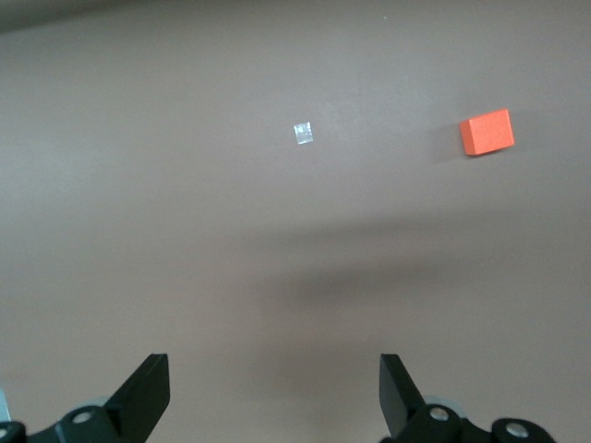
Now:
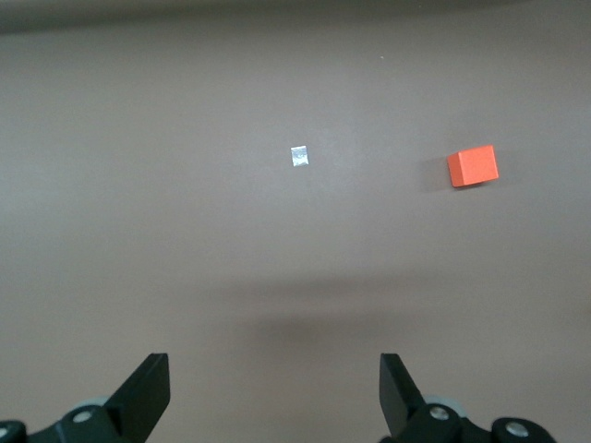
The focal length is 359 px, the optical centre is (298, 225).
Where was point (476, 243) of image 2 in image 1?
[492, 212]
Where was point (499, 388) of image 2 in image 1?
[515, 355]
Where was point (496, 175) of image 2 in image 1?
[511, 142]
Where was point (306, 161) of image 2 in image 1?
[310, 138]
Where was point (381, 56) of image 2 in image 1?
[385, 18]
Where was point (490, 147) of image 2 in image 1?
[505, 111]
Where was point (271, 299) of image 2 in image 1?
[284, 276]
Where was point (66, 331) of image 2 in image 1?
[103, 310]
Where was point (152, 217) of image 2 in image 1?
[167, 202]
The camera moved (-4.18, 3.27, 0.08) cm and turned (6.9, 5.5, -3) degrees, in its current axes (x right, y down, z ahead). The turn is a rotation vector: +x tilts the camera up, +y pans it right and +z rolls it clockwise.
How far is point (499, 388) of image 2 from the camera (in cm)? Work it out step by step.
Match in image 1: (515, 355)
Lens distortion: small
Without the rotation = (515, 355) rotated by (-6.9, -5.5, 3) degrees = (472, 409)
Shift in x = 472 - 499 = -27 px
Pixels from centre = 472 - 298 = 174 px
Depth = (focal length * move right - pixels from centre * move ahead) / shift = (359 * (-4.18) - 174 * 0.08) / (-27) = (-1500.62 - 13.92) / (-27) = -1514.54 / (-27) = 56.1 cm
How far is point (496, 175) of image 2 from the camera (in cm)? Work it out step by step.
Match in image 1: (511, 142)
Lens distortion: small
Without the rotation = (511, 142) rotated by (-6.9, -5.5, 3) degrees = (466, 199)
Shift in x = 466 - 496 = -30 px
Pixels from centre = 466 - 298 = 168 px
Depth = (focal length * move right - pixels from centre * move ahead) / shift = (359 * (-4.18) - 168 * 0.08) / (-30) = (-1500.62 - 13.44) / (-30) = -1514.06 / (-30) = 50.5 cm
